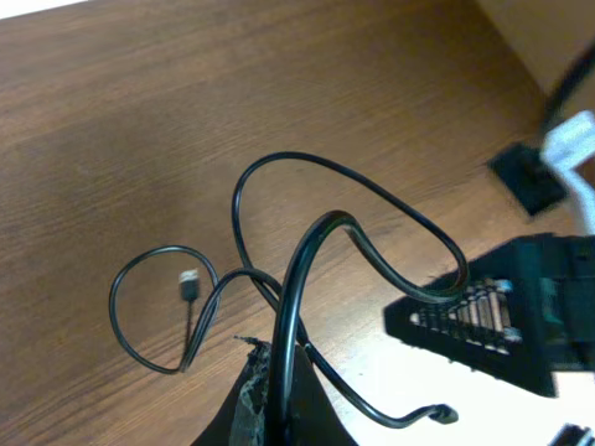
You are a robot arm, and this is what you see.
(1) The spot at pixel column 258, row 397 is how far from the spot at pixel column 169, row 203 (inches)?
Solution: From the spot at pixel column 169, row 203 to the spot at pixel column 258, row 397 it is 15.0 inches.
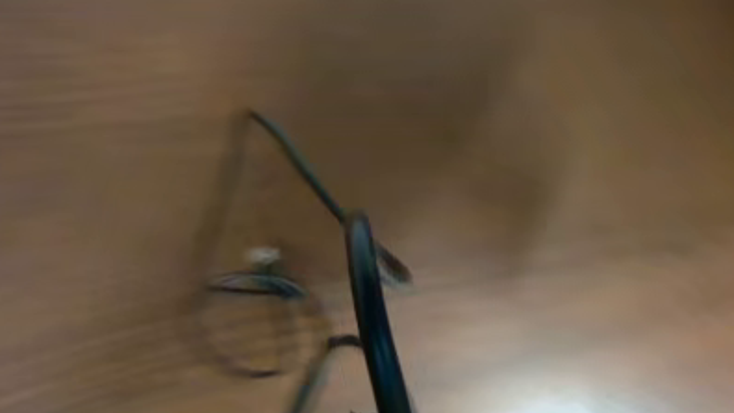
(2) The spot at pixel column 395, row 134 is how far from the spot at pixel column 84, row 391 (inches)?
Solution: From the spot at pixel column 84, row 391 to the spot at pixel column 395, row 134 it is 10.4 inches.
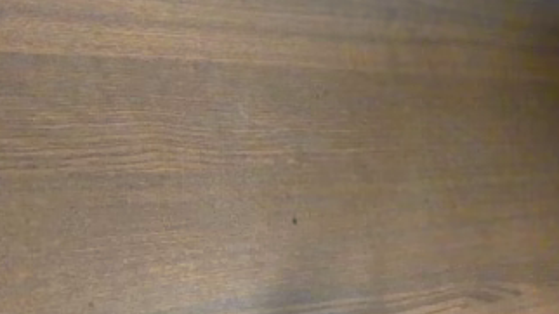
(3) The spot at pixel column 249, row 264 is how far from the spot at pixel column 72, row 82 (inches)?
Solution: From the spot at pixel column 72, row 82 to the spot at pixel column 249, row 264 it is 8.6 inches.
